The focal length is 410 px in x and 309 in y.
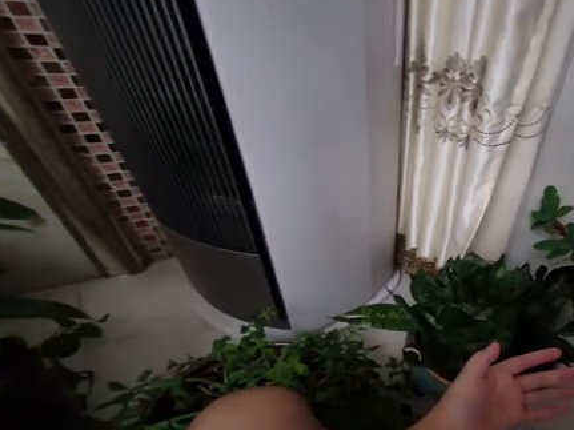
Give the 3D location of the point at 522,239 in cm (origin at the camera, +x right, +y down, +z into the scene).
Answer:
(50.5, 7.0, 82.6)

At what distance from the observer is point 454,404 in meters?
0.290

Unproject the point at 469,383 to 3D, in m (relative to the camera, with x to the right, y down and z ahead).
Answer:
(0.136, 0.179, 0.298)

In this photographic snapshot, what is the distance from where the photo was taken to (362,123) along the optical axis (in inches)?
26.22

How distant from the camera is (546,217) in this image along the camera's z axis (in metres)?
0.753

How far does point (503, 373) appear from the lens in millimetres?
317

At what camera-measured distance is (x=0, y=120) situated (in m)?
0.976

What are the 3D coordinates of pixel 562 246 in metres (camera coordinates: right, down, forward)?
(0.507, 0.077, 0.674)

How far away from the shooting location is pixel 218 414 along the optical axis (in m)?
0.360

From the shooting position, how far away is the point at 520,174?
0.662 metres

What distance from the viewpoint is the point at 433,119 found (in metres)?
0.703

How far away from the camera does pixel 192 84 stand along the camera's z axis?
56.0cm
